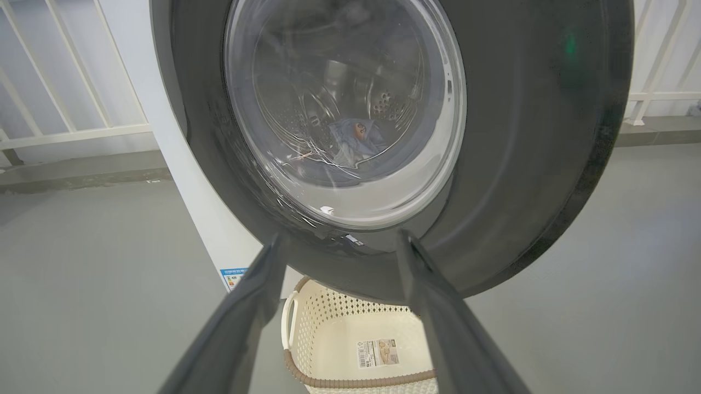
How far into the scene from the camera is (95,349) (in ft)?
1.769

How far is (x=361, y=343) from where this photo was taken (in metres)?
0.522

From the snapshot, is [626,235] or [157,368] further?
[626,235]

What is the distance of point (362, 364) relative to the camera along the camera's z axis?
0.487 m

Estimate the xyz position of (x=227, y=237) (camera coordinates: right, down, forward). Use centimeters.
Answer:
(-22.8, 8.7, 50.3)

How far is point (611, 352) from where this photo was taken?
1.518 feet

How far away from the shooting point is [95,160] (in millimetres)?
1150

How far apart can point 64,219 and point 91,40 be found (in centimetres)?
66.6

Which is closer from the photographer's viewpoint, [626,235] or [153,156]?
[626,235]

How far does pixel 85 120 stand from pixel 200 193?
1.067 m

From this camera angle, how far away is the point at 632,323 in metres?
0.504

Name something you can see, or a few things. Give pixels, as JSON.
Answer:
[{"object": "door glass", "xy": [345, 115]}]

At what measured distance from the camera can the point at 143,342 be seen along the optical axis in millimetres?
551

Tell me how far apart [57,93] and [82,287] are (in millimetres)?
833

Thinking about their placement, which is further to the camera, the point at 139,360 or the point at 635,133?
the point at 635,133

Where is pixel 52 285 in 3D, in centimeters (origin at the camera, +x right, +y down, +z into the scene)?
(-81.5, 25.8, 68.8)

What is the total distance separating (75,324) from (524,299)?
1.032m

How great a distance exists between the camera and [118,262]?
74.9cm
